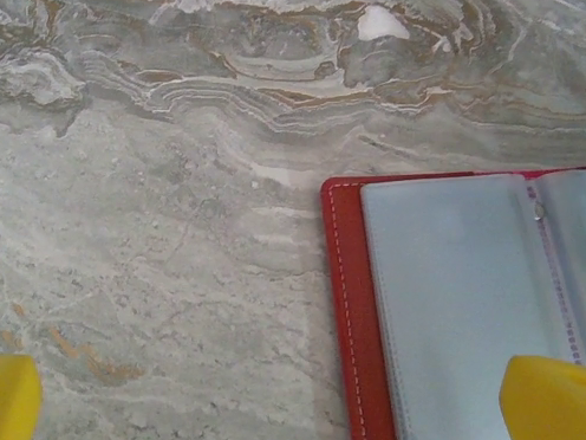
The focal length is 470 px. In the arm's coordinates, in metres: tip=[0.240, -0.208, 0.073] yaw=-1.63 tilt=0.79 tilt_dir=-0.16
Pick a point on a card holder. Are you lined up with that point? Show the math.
Card holder: pixel (466, 298)
Where the gripper would land, going straight down: (251, 379)
Gap right in the image ≈ 0.072 m
Gap up in the image ≈ 0.026 m
Image right, in the arm's axes = (cos(yaw), sin(yaw)) = (cos(-1.63), sin(-1.63)) = (-0.059, -0.998)
Image up, in the arm's axes = (-sin(yaw), cos(yaw)) = (0.998, -0.059)
Move = gap right × image right + gap up × image up = 0.072 × (-0.059, -0.998) + 0.026 × (0.998, -0.059) = (0.022, -0.073) m
Target = tip + move = (0.240, -0.208) + (0.022, -0.073) = (0.262, -0.281) m
Length of the move = √(0.022² + (-0.073)²) = 0.076 m
Lined up (within 0.02 m)? 0.076 ≥ 0.02, so no
